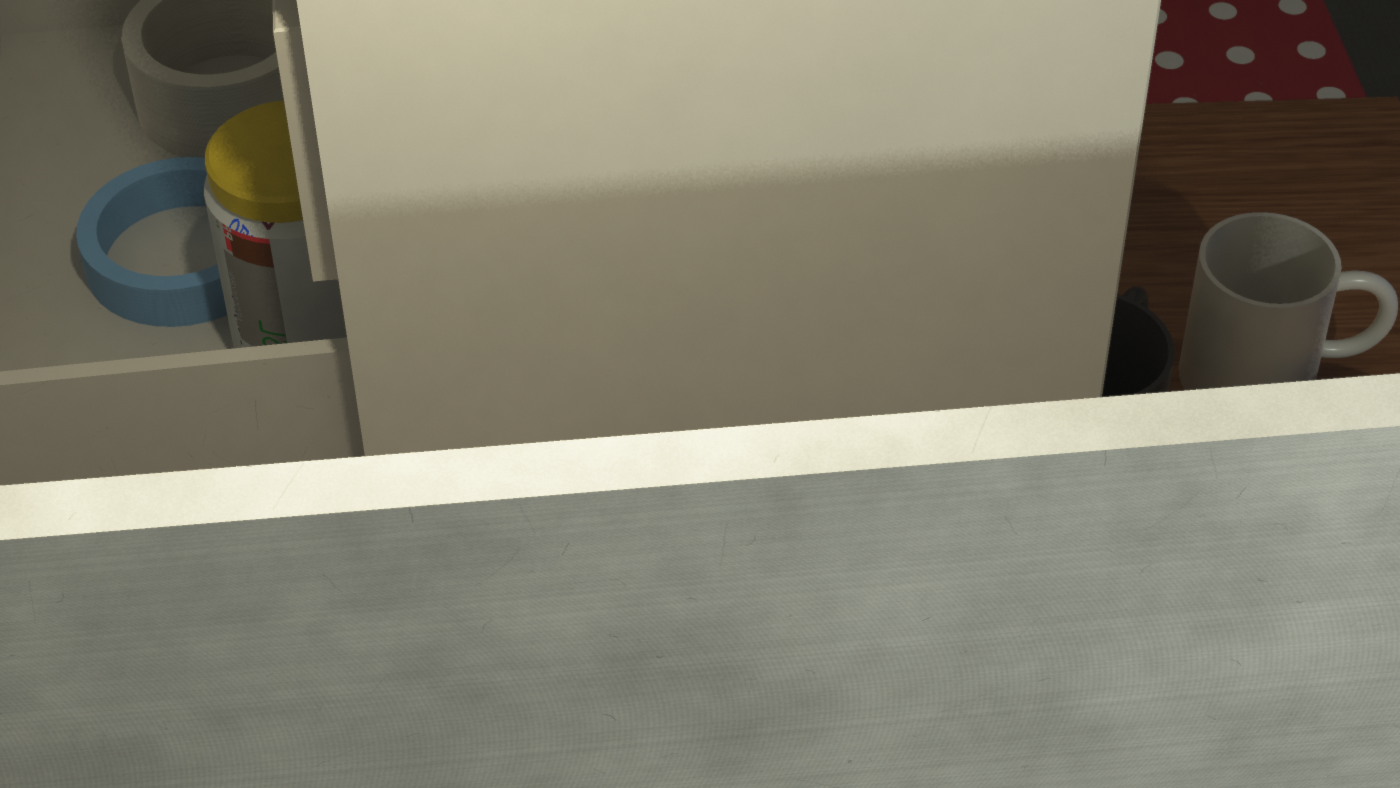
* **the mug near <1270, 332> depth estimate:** 133.6 centimeters.
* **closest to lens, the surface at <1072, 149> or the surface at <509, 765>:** The surface at <509, 765>.
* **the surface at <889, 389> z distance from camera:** 108.3 centimeters.
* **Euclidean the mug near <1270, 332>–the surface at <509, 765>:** 67.0 centimeters.
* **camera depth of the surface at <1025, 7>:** 94.6 centimeters.
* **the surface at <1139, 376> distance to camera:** 135.3 centimeters.
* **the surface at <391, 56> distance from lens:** 92.4 centimeters.
